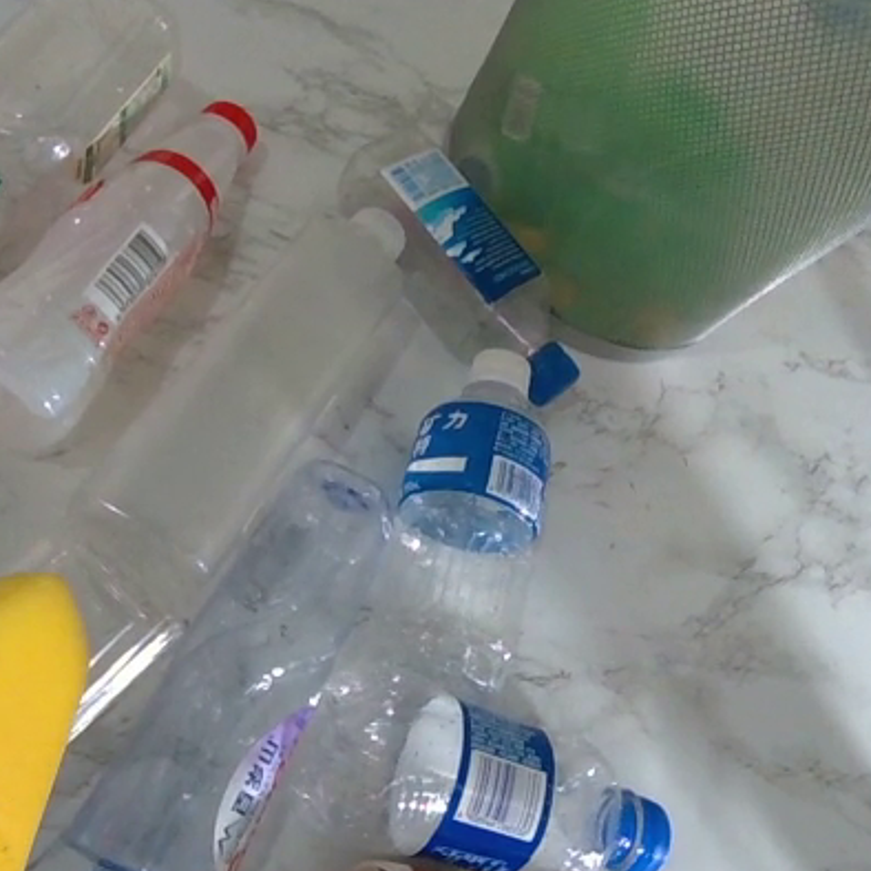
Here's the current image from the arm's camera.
**To crop the red cap seen at (233, 111) out of the photo while keeping the blue cap seen at (551, 365), which edge should you trim from: bottom or top?**
top

**Would the test x > width / 2 evaluate to true for the red cap seen at (233, 111)?**
no

**If this photo were rotated 180 degrees, which side of the blue cap seen at (551, 365) would the red cap seen at (233, 111) be on: right or left?**
right

**Scanning the photo from top to bottom, which of the blue cap seen at (551, 365) or the blue label seen at (494, 825) would you reach last?**
the blue label

